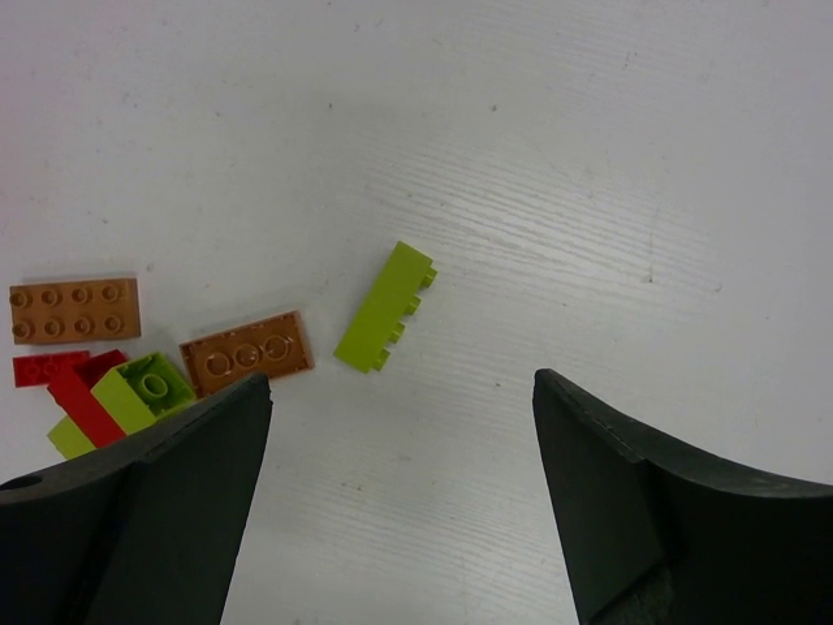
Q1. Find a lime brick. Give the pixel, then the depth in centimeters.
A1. (384,307), 24.6 centimeters

